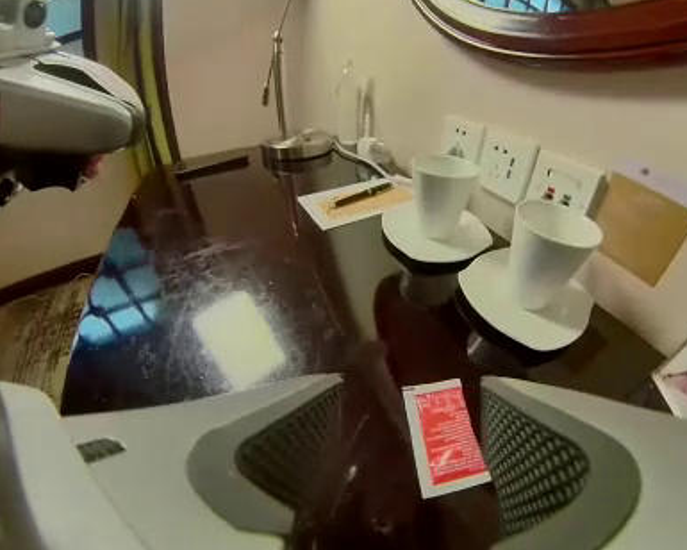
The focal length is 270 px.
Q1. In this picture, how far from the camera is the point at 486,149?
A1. About 328 mm from the camera.

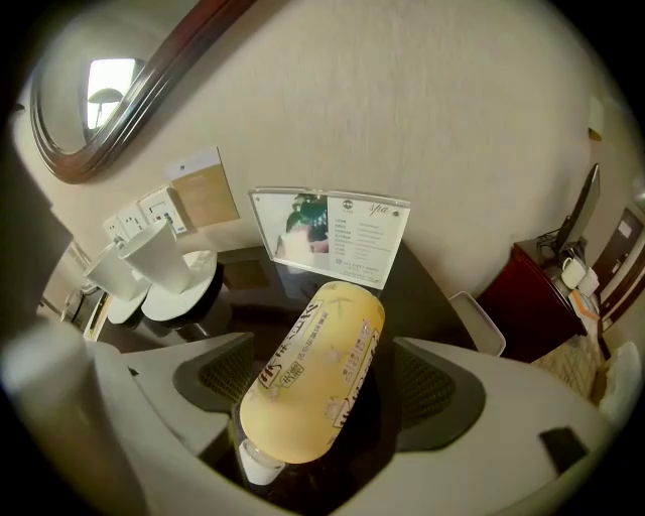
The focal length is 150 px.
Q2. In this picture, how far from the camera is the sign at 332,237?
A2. About 163 mm from the camera.

